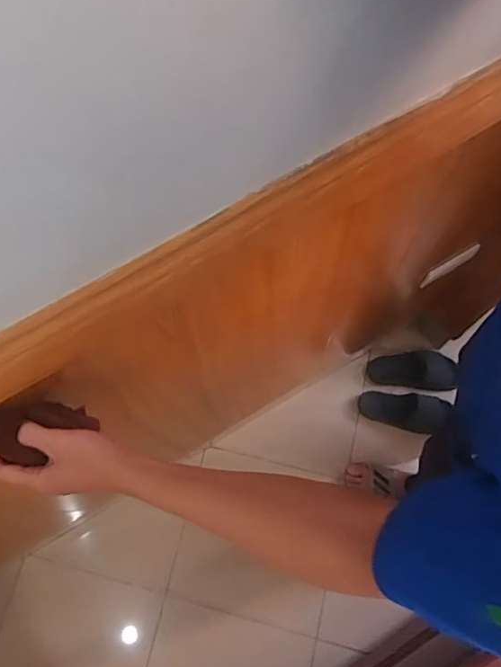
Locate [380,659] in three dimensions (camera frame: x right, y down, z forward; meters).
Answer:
(0.291, 0.734, 1.125)

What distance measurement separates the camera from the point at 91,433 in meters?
0.473

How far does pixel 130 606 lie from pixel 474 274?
1.328m

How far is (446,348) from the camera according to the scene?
4.726ft

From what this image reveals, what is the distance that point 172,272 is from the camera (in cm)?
44.1

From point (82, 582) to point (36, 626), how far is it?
0.557 ft

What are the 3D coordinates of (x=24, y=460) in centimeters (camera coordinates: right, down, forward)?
(-21.4, 12.0, 46.9)

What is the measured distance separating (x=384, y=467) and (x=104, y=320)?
3.619 feet

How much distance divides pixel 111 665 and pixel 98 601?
202mm

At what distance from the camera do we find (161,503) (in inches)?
17.85

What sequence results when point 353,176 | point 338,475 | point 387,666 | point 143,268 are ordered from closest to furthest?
point 143,268
point 353,176
point 387,666
point 338,475

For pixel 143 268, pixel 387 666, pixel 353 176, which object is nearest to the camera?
pixel 143 268

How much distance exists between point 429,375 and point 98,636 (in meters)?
1.197

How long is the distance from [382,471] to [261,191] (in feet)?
3.613

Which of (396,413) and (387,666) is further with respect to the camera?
(396,413)

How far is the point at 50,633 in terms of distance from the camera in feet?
4.576

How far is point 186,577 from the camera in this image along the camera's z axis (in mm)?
1277

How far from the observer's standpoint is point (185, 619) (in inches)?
48.76

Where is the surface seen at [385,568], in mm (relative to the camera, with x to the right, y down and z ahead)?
(93, 163, 348)

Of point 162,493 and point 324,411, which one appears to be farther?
point 324,411

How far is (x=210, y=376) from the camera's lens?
31.66 inches

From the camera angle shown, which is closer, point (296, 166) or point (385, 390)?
point (296, 166)

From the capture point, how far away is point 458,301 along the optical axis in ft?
4.076
